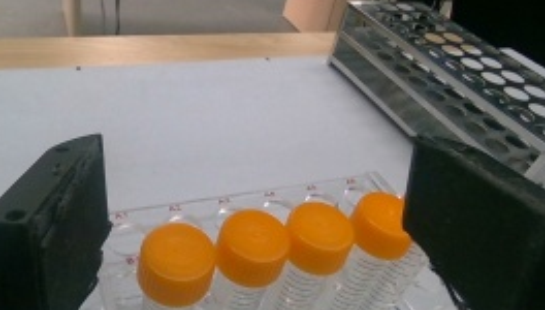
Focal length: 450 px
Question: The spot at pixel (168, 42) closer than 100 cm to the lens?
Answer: Yes

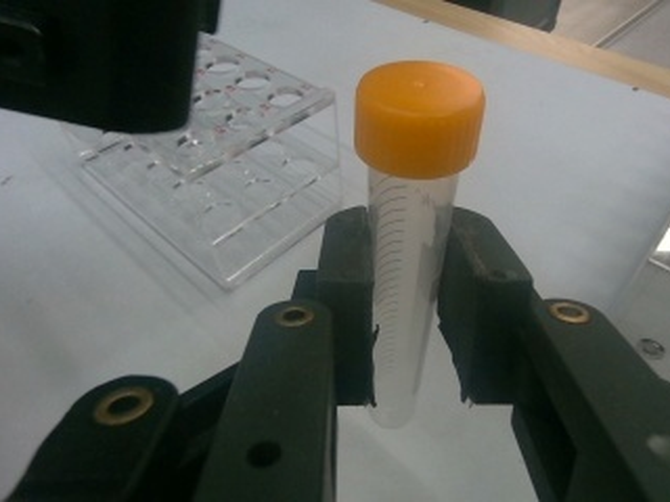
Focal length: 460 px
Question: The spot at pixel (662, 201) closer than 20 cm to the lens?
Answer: No

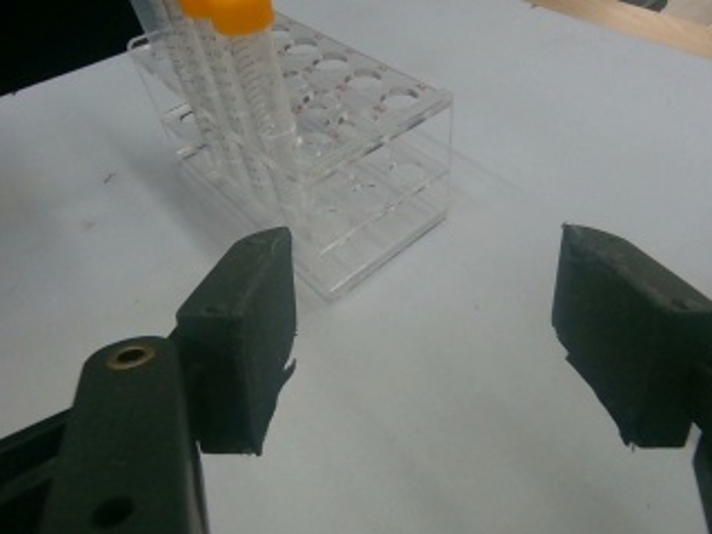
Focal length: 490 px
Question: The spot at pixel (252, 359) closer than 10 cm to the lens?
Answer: Yes

